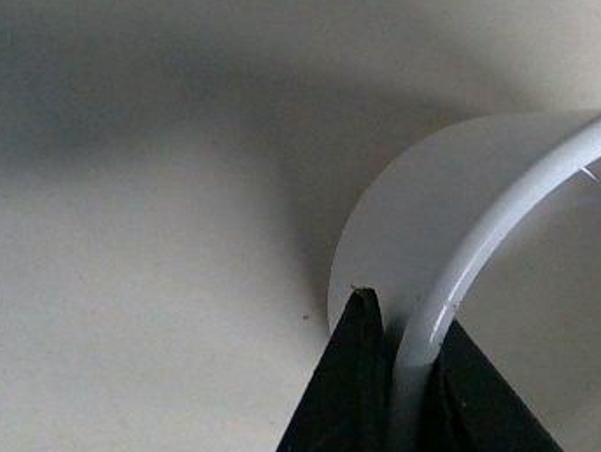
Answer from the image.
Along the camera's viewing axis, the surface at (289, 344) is 0.168 m out.
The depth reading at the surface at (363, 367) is 0.082 m.
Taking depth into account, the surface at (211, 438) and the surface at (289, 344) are 0.029 m apart.
